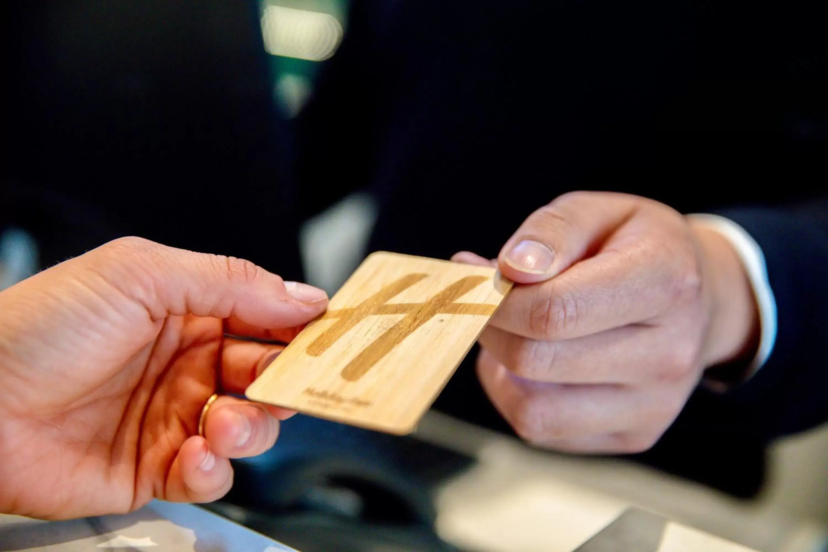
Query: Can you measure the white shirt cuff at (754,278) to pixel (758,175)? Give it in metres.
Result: 0.081 m.
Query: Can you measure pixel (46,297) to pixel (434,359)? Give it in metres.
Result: 0.124 m.
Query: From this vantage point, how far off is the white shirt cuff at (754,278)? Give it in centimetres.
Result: 34.1 cm.
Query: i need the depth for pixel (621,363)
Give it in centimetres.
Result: 31.6 cm.
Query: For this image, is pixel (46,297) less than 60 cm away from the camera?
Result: Yes.
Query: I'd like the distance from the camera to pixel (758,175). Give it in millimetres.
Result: 400 mm.
